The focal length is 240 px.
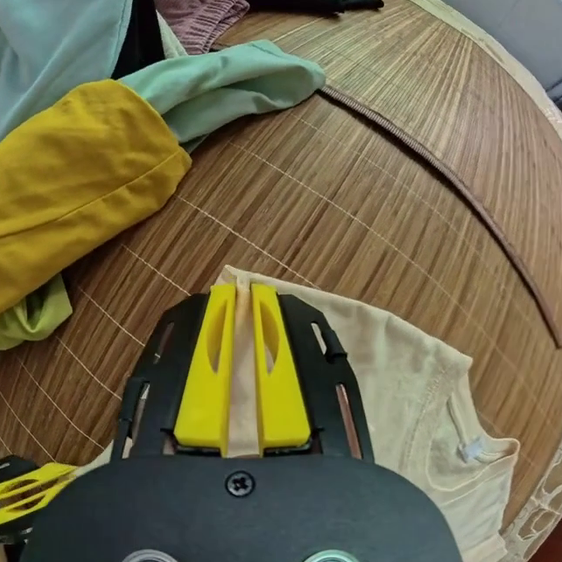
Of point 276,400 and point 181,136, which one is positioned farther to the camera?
point 181,136

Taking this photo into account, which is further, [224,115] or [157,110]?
[224,115]

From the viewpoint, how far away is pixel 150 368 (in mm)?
70

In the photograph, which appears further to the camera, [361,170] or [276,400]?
[361,170]

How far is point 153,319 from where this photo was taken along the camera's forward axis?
0.551 ft

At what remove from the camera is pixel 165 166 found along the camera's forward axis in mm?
161

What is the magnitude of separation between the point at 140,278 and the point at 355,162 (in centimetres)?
20.7

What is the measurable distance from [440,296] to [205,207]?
0.211 meters

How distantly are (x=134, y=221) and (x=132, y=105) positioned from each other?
0.291ft

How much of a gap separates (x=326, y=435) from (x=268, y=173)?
0.616 ft

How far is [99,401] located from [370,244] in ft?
0.855

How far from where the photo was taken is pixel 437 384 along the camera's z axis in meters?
0.177

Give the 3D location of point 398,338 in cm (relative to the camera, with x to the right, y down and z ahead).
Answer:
(9.4, 4.3, 18.0)

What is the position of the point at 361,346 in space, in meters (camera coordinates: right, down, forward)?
(0.061, 0.047, 0.176)

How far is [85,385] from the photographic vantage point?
152 millimetres

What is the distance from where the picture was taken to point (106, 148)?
4.85 inches

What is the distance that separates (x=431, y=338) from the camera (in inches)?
7.08

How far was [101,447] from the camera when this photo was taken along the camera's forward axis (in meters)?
0.143

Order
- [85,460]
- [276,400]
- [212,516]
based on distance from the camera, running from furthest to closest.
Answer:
1. [85,460]
2. [276,400]
3. [212,516]

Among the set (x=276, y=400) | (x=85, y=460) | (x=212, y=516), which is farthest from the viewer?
(x=85, y=460)

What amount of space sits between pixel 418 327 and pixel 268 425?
17.1 centimetres

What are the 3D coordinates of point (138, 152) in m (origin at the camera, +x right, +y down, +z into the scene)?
(-0.097, -0.094, 0.142)

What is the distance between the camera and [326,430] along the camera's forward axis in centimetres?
6.0
